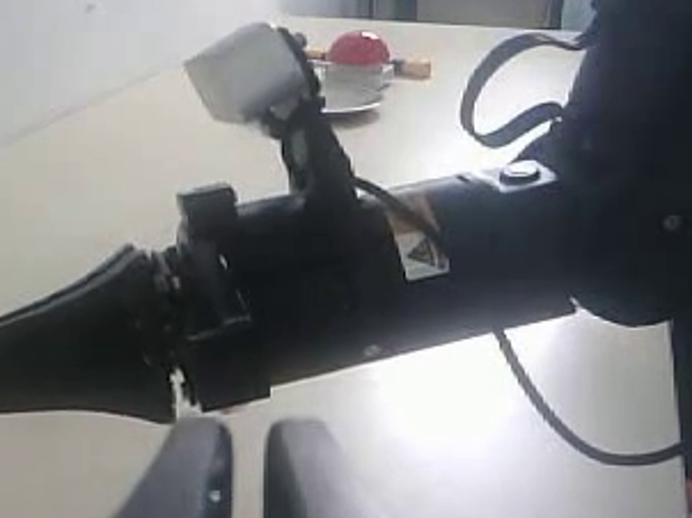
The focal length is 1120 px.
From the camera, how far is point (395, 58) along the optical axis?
1.54 metres

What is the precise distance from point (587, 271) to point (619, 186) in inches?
1.31

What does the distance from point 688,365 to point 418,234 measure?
396 mm

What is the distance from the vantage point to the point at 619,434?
65.4cm

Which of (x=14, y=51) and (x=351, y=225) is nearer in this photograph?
(x=351, y=225)

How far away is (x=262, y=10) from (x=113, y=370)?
1.60m

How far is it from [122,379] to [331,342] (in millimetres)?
70

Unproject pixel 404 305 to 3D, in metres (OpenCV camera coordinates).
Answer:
(0.020, 0.016, 0.385)

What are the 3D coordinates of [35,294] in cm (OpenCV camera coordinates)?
(-22.5, 2.6, 80.2)

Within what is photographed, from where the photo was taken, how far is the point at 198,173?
109.4cm

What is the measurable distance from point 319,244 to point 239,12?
1.48 metres

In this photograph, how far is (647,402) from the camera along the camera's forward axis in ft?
2.27

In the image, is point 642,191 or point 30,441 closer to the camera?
point 642,191

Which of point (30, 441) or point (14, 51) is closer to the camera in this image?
point (30, 441)

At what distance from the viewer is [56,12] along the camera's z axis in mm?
1225

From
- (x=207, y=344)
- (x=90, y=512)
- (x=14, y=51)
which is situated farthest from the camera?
(x=14, y=51)

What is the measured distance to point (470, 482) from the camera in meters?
0.60

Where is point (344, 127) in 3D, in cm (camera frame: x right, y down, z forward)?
(-0.2, -15.0, 128.2)

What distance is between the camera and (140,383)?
367 mm

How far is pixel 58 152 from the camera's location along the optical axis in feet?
3.75

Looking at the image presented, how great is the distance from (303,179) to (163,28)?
1191 mm

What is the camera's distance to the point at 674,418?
674 millimetres

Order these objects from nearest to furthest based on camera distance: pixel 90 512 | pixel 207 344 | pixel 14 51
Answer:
pixel 207 344
pixel 90 512
pixel 14 51
